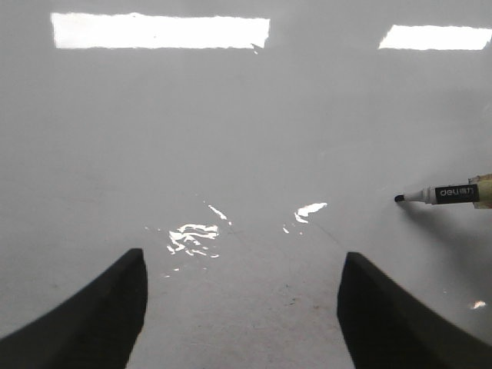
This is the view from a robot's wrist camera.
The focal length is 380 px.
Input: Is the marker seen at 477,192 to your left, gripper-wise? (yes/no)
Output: no
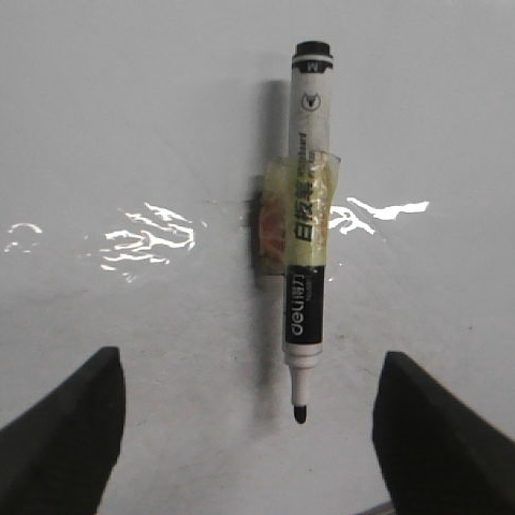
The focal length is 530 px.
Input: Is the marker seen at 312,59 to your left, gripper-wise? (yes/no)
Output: no
